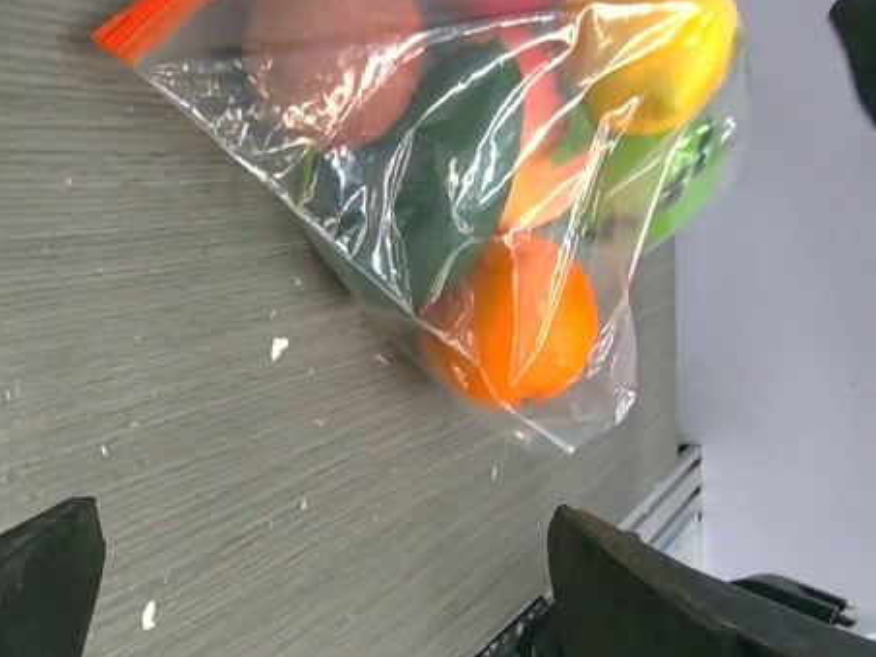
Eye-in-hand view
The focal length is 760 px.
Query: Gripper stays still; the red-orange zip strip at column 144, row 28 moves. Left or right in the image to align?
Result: right
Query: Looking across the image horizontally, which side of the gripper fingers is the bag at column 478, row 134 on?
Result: right
